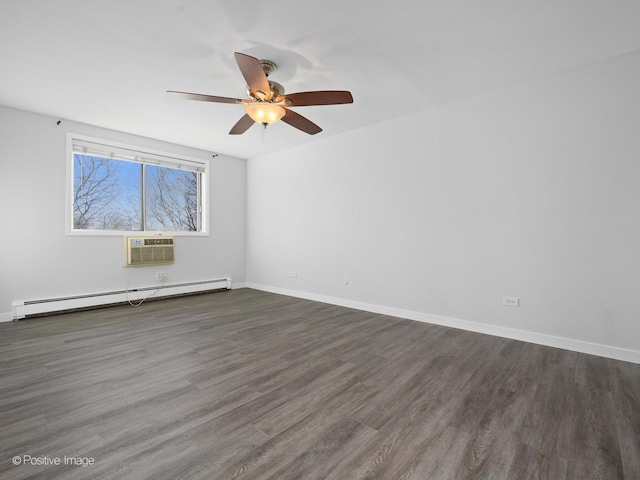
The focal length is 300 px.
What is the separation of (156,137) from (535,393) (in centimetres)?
564

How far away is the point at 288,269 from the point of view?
17.6 feet

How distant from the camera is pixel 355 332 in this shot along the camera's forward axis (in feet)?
10.7

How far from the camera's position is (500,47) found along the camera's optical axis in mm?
2482

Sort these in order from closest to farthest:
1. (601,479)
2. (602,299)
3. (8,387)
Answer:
(601,479), (8,387), (602,299)

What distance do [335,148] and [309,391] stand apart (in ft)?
11.9

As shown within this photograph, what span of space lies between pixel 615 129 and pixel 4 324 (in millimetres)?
6707

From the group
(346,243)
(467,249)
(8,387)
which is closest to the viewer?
(8,387)

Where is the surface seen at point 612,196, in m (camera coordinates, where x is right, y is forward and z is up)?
(2.57, 2.60, 0.38)

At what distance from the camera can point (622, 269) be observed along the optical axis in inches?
101

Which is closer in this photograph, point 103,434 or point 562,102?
point 103,434

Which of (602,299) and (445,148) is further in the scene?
(445,148)

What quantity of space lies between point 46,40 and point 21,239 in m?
2.64

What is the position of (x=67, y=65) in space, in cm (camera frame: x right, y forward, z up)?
(-233, 274, 161)

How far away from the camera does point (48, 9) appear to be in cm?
207

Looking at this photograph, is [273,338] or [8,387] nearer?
[8,387]

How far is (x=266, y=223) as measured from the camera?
19.0 ft

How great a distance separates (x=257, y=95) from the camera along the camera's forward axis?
2568 millimetres

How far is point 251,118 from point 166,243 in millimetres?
3076

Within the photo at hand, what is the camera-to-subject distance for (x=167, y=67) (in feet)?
9.09

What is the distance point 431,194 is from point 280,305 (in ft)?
8.76

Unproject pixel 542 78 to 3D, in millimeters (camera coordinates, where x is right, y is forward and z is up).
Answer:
(2203, 2936, 1599)

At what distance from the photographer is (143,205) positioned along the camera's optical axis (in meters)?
4.98
